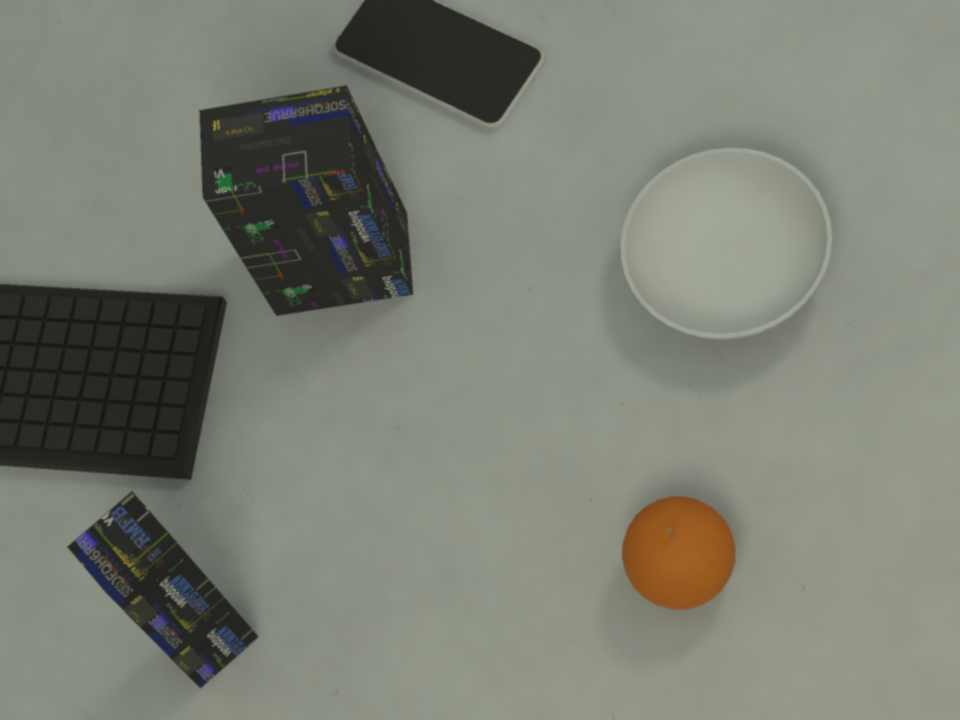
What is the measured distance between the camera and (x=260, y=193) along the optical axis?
161.1cm

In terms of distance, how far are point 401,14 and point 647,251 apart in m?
0.27

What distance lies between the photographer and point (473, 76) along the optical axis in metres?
1.81

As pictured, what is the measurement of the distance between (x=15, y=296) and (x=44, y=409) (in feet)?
0.30

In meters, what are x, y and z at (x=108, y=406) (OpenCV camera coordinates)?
(-0.249, 0.031, 1.746)

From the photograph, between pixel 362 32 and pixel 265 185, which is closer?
pixel 265 185

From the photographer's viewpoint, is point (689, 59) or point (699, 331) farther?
point (689, 59)

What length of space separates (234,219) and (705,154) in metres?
0.32

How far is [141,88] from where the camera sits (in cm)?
186.5

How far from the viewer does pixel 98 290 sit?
1788mm

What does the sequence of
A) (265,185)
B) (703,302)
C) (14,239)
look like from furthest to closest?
(14,239) → (703,302) → (265,185)

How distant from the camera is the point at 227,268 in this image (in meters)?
1.79

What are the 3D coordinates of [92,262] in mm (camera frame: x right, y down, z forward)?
(-270, -68, 1814)

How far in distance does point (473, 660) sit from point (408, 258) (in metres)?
0.29

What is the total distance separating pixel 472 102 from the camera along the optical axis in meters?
1.80

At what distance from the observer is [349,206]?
1635mm

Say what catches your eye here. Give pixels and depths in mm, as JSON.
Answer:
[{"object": "box", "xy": [306, 200], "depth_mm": 1624}]

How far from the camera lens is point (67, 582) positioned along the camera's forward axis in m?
1.72
